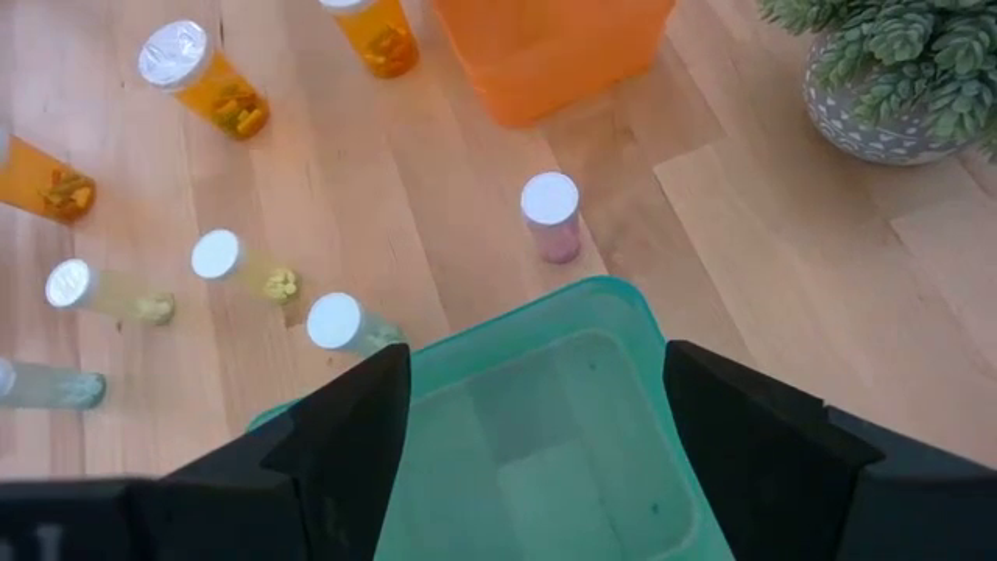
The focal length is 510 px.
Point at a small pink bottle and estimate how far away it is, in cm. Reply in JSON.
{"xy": [549, 201], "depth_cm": 23.0}
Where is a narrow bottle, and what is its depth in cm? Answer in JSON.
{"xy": [39, 387], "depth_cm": 27.6}
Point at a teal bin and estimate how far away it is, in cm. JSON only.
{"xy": [546, 469], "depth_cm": 25.4}
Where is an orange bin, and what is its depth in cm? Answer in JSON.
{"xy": [546, 49], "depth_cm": 25.3}
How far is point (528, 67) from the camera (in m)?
0.262
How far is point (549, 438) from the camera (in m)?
0.258
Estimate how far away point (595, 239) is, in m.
0.286
